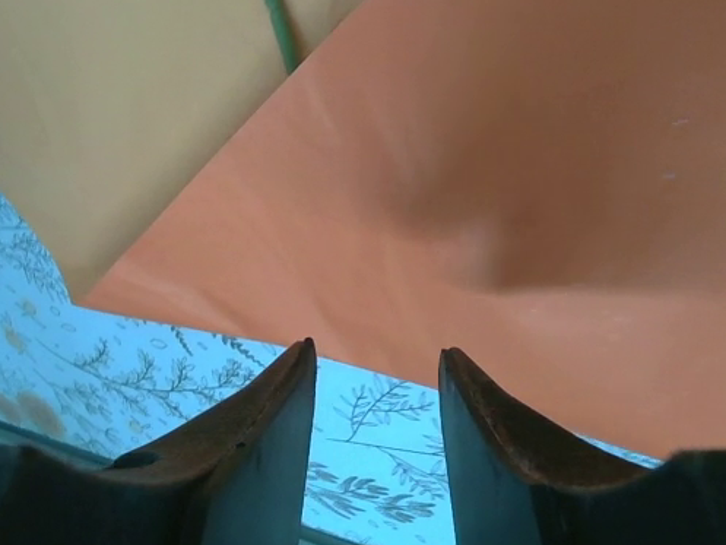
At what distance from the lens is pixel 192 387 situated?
0.29m

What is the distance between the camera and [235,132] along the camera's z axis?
0.658ft

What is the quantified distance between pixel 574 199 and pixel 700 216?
0.105 feet

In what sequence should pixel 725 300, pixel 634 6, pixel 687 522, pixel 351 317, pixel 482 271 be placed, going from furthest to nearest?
pixel 351 317
pixel 482 271
pixel 725 300
pixel 634 6
pixel 687 522

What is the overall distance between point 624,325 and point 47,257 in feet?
0.88

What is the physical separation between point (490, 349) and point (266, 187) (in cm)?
9.7

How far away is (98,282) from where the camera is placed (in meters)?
0.28

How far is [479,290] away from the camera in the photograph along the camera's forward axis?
0.615 feet

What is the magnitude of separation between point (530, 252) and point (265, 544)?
0.12 meters

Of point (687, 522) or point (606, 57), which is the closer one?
point (687, 522)

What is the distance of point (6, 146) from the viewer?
0.26 meters

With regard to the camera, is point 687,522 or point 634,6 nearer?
point 687,522

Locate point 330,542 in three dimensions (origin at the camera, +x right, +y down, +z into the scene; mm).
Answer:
(-17, 148, 311)

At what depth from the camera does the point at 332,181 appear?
193 millimetres

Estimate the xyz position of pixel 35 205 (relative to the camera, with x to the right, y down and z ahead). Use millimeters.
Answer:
(-154, -32, 274)

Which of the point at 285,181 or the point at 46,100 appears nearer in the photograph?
the point at 285,181

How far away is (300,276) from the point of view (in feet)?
0.72

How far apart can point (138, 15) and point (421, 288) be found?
5.21 inches

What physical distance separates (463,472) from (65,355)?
0.30 meters

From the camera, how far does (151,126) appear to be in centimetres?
21.7

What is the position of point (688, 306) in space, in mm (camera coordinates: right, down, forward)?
(93, 10, 159)

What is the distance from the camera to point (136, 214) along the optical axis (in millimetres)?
245

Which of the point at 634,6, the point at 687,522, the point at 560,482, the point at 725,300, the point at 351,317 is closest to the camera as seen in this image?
the point at 687,522
